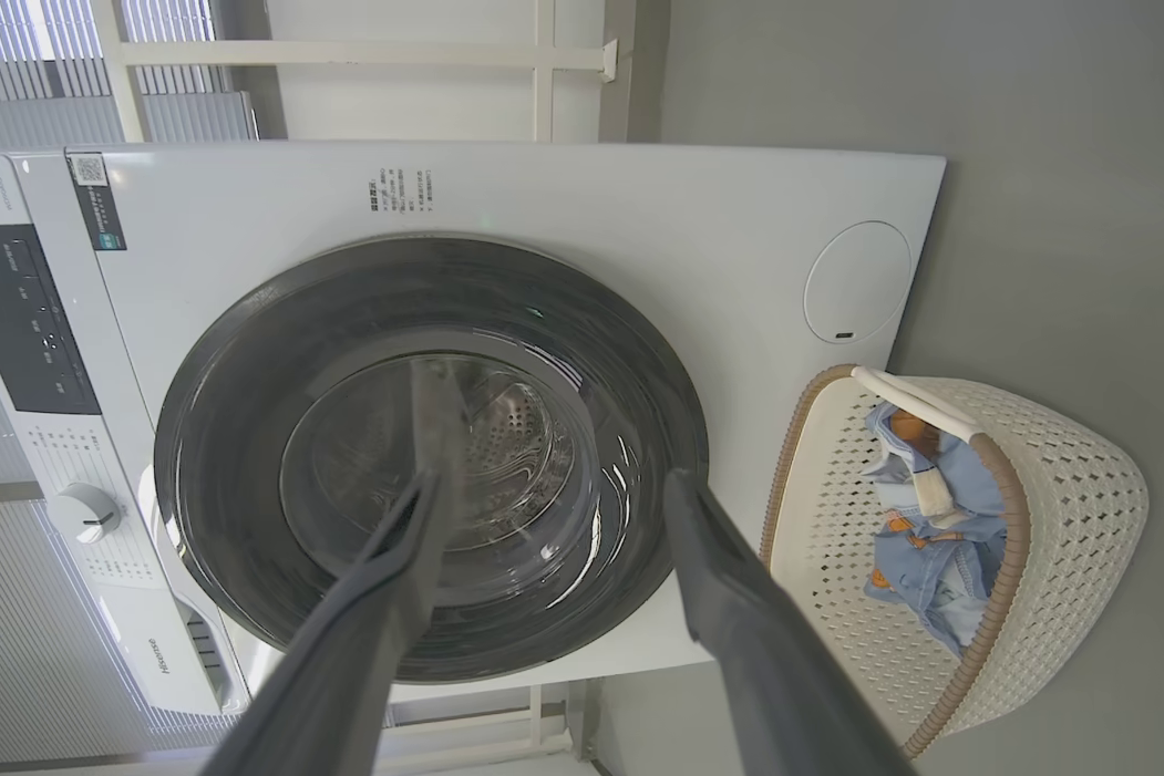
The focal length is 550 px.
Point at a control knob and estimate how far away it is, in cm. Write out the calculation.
Position in the image: (84, 511)
Edges: (66, 486), (101, 537)
Apparent size = √((101 - 66)² + (537 - 486)²) = 62 px
True size ≈ 5.3 cm
Distance = focal length × true size / apparent size = 550 × 5.3 / 62 = 47.0 cm
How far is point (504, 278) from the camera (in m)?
0.373
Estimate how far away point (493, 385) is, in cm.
50.4
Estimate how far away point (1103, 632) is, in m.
0.346
